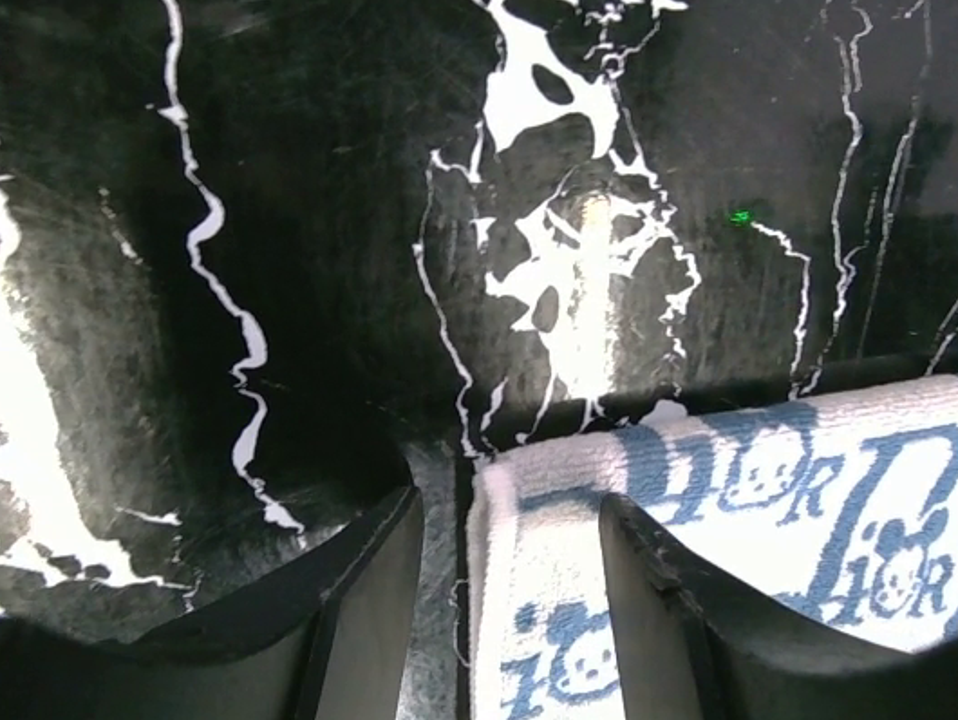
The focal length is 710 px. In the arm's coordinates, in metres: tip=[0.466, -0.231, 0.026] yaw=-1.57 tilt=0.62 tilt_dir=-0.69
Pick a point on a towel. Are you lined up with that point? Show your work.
Towel: at (915, 512)
Going straight down, the gripper lands at: (508, 507)
Offset right in the image ~ 0.133 m
Offset up in the image ~ -0.030 m
Image right, in the arm's axes = (cos(yaw), sin(yaw)) = (cos(-1.57), sin(-1.57)) = (0.001, -1.000)
Image up, in the arm's axes = (-sin(yaw), cos(yaw)) = (1.000, 0.001)
Move = offset right * image right + offset up * image up = 0.133 * (0.001, -1.000) + (-0.030) * (1.000, 0.001) = (-0.030, -0.133) m
Goal = tip + move = (0.466, -0.231) + (-0.030, -0.133) = (0.436, -0.364) m
Length of the move = sqrt((-0.030)**2 + (-0.133)**2) = 0.136 m
Lined up (within 0.02 m)? 0.136 >= 0.02, so no
